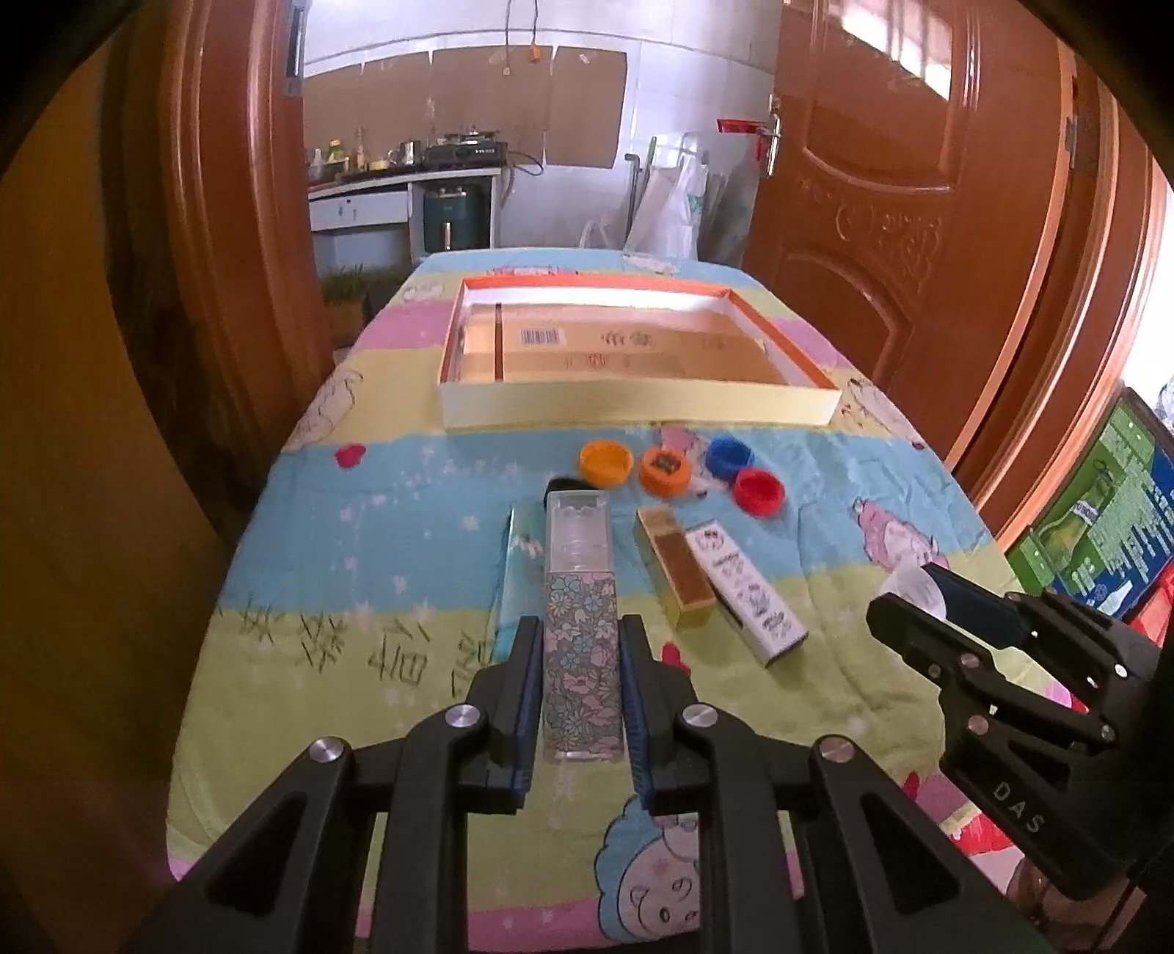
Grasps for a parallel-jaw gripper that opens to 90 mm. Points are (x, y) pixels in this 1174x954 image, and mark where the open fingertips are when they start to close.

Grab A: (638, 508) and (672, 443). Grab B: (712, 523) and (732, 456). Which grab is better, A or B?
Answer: A

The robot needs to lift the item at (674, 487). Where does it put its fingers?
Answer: [[664, 511], [666, 445]]

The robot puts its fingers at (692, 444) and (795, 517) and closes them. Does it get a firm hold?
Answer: Yes

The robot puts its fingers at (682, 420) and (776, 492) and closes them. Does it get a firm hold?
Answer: No

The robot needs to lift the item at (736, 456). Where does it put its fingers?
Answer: [[710, 507], [767, 454]]

